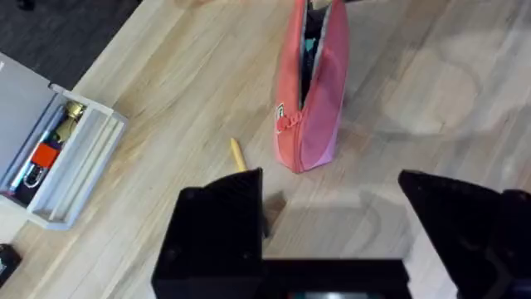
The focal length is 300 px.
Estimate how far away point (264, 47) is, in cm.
47.2
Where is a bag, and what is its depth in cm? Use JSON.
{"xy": [307, 71], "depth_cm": 37.2}
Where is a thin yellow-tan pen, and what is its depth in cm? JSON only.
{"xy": [236, 150], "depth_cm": 42.6}
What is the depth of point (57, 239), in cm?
44.2
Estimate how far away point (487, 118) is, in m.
0.392
